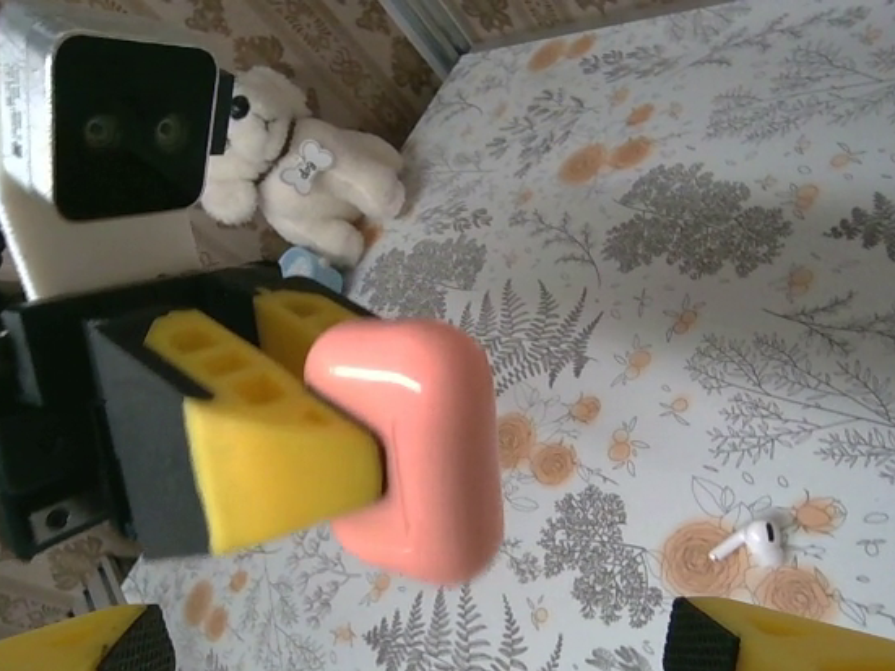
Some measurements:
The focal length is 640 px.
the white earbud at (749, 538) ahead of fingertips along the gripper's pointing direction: 16.2 centimetres
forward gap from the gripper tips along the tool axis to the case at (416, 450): 3.8 centimetres
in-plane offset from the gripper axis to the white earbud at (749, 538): 15.5 centimetres to the right, then 11.2 centimetres down
